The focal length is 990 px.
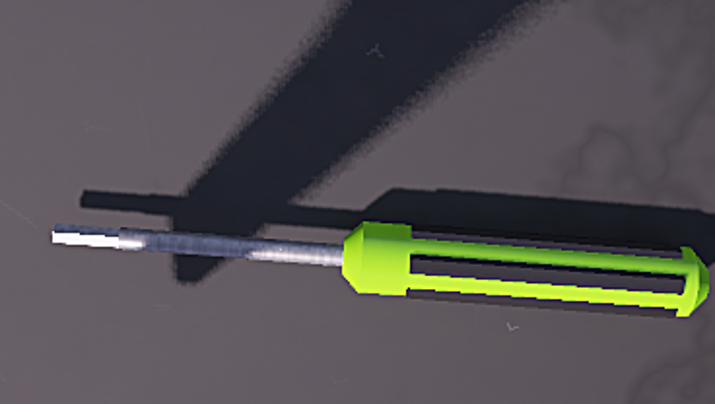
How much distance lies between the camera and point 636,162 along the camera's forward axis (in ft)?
0.503

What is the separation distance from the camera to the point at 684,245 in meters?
0.159

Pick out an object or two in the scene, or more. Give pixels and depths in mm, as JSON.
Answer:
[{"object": "screwdriver", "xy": [463, 265], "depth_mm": 148}]

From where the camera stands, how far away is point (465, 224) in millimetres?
158

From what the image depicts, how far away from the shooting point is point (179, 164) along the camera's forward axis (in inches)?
6.07

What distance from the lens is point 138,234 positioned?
152 mm

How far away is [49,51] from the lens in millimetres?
147

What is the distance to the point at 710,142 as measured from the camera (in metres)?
0.152
